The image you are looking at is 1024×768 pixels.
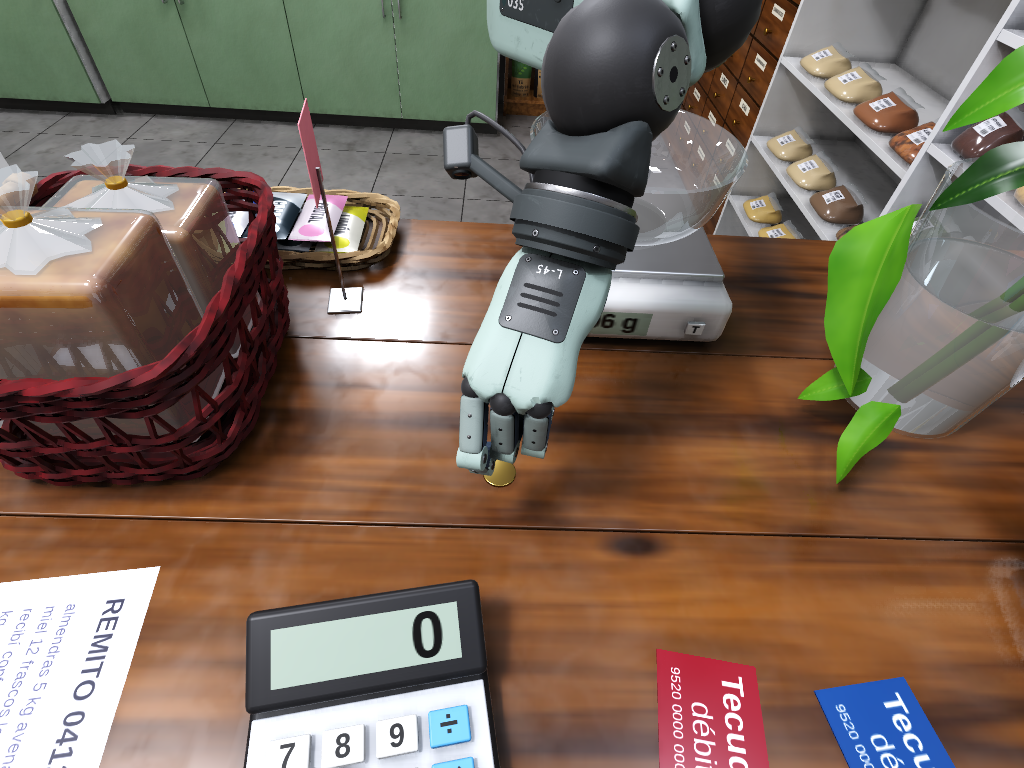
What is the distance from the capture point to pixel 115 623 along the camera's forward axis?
11.52 inches

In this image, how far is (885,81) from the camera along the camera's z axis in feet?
5.516

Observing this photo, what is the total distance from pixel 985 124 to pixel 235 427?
1435 mm

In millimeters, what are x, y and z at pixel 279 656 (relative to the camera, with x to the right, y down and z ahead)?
(-111, 130, 258)

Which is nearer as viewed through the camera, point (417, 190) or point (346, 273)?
point (346, 273)

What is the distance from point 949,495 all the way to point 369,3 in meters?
3.173

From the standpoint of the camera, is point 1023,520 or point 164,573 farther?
point 1023,520

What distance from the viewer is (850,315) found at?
0.362 metres

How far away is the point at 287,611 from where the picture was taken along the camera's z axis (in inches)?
10.44

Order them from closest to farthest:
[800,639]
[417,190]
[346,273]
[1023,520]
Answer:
[800,639], [1023,520], [346,273], [417,190]

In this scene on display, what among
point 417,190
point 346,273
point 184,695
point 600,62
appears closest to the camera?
point 600,62

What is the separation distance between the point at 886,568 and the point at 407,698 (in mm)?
301

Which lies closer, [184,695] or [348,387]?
[184,695]

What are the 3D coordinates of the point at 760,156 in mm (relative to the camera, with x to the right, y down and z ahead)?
(945, -865, 2048)

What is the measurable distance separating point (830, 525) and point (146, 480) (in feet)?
1.469

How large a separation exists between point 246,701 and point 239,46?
343.0cm

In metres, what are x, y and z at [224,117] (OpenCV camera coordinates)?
(-1.666, -1.544, 3.123)

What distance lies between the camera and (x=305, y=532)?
0.335 m

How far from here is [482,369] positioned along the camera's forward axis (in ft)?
0.864

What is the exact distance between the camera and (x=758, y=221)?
2.010 meters

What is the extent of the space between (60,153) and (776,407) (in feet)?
11.822

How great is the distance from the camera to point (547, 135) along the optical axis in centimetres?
26.8

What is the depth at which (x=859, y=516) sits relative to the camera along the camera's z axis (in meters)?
0.366
